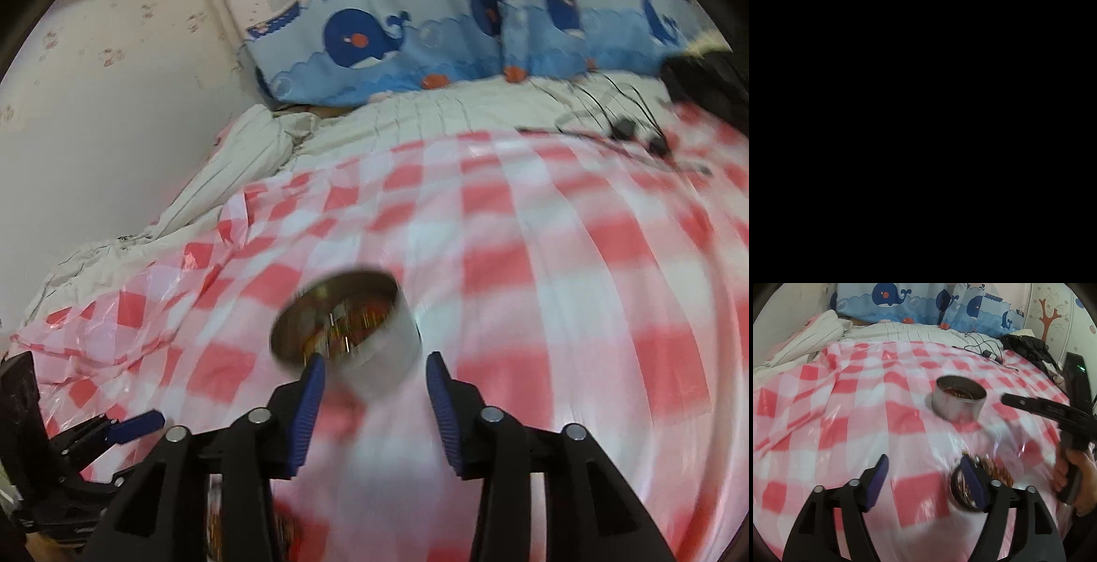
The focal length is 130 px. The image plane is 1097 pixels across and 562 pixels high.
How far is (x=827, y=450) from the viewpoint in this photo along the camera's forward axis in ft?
0.449

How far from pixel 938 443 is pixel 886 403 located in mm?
93

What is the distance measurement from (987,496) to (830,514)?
9.7 cm

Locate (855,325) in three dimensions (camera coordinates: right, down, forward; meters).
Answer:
(-0.465, -0.658, 0.616)

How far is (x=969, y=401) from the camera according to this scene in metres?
0.193

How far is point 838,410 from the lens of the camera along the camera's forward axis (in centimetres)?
17.7

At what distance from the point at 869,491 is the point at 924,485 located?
75 millimetres

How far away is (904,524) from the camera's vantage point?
0.099 m

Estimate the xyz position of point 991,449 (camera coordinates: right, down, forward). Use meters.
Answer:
(0.106, 0.041, 0.185)

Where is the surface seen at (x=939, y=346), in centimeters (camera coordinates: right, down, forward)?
(6.4, -31.9, 48.7)

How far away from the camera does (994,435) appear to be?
20.3 centimetres

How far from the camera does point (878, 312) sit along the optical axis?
623mm

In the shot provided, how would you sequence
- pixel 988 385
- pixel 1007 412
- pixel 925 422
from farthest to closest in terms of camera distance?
pixel 988 385 > pixel 1007 412 > pixel 925 422

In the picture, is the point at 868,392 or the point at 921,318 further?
the point at 921,318

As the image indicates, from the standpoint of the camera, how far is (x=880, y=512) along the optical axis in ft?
0.339

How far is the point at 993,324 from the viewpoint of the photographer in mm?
762

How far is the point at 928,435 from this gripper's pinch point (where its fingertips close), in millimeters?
51

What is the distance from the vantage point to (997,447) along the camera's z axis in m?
0.189

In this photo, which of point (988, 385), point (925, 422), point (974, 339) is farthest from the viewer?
point (974, 339)

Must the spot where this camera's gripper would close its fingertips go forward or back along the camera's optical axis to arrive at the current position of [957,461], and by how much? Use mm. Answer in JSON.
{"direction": "forward", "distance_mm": 32}

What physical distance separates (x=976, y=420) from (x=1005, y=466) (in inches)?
3.89

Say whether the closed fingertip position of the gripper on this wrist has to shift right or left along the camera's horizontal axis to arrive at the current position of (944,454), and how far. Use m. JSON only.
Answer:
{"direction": "right", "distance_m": 0.027}

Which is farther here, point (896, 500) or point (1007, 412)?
point (1007, 412)

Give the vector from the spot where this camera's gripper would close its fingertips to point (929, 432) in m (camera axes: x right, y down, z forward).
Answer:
(0.008, -0.022, 0.053)

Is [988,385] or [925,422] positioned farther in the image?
[988,385]

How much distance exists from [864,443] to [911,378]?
195 millimetres

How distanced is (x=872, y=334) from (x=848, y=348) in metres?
0.277
